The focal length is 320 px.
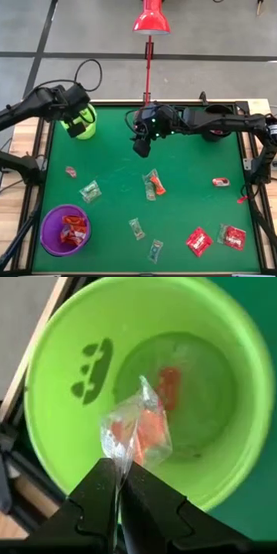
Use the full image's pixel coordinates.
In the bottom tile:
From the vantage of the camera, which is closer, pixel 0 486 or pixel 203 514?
pixel 203 514

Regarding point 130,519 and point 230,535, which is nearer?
point 230,535

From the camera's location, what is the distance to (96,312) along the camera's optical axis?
0.708ft

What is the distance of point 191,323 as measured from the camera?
25.7 cm

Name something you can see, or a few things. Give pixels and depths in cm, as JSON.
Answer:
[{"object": "small candy", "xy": [142, 430], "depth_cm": 11.3}]

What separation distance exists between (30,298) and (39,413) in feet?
4.00

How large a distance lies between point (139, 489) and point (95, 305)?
15.6 cm

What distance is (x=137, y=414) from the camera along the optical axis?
0.12m

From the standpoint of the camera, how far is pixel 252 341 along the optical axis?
0.548 feet

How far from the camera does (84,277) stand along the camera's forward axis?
296 millimetres

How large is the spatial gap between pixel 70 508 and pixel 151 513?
1.8cm

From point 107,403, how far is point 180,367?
7.0cm

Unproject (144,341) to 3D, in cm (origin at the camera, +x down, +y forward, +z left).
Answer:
(-6.5, 28.9, -0.4)

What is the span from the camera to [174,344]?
0.28 meters

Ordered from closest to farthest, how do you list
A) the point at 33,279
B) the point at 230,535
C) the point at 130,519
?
the point at 230,535 < the point at 130,519 < the point at 33,279

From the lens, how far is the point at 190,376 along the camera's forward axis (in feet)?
0.91

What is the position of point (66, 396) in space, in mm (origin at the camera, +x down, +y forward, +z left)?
(-15, 246, 57)

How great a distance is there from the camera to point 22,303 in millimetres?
1286
